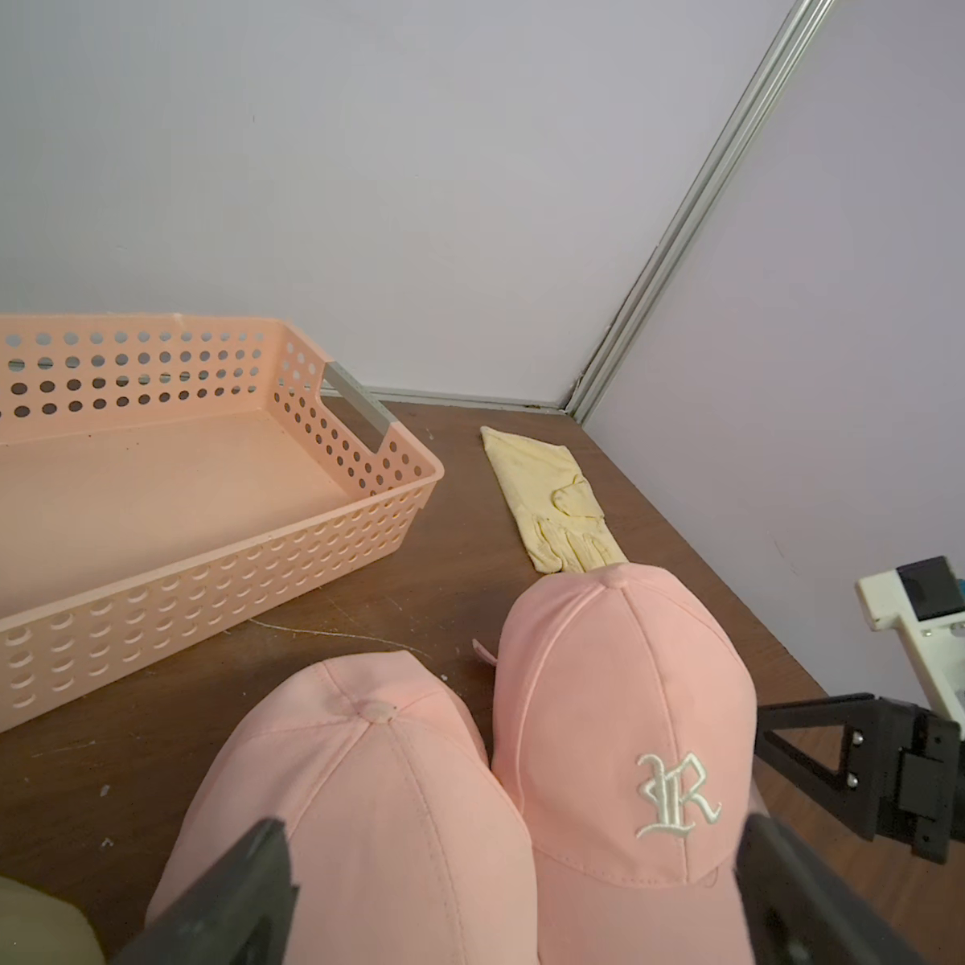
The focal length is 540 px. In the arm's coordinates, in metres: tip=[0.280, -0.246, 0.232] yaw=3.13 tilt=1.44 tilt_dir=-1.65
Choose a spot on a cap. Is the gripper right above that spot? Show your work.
Cap: pixel (353, 755)
Where the gripper would land: below the image
Offset right in the image ≈ -0.015 m
Offset up in the image ≈ 0.071 m
Image right, in the arm's axes = (cos(yaw), sin(yaw)) = (cos(3.13), sin(3.13)) = (-1.000, 0.012)
Image up, in the arm's axes = (-sin(yaw), cos(yaw)) = (-0.012, -1.000)
Move = offset right × image right + offset up × image up = -0.015 × (-1.000, 0.012) + 0.071 × (-0.012, -1.000) = (0.014, -0.071) m
Target = tip + move = (0.280, -0.246) + (0.014, -0.071) = (0.294, -0.317) m
Length of the move = √(0.014² + (-0.071)²) = 0.072 m
Lined up (within 0.02 m)? 0.072 ≥ 0.02, so no
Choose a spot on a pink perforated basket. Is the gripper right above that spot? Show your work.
Pink perforated basket: pixel (84, 487)
Where the gripper would land: below the image
Offset right in the image ≈ -0.212 m
Offset up in the image ≈ 0.258 m
Image right, in the arm's axes = (cos(yaw), sin(yaw)) = (cos(3.13), sin(3.13)) = (-1.000, 0.012)
Image up, in the arm's axes = (-sin(yaw), cos(yaw)) = (-0.012, -1.000)
Move = offset right × image right + offset up × image up = -0.212 × (-1.000, 0.012) + 0.258 × (-0.012, -1.000) = (0.209, -0.261) m
Target = tip + move = (0.280, -0.246) + (0.209, -0.261) = (0.489, -0.507) m
Length of the move = √(0.209² + (-0.261)²) = 0.334 m
Lined up (within 0.02 m)? 0.334 ≥ 0.02, so no
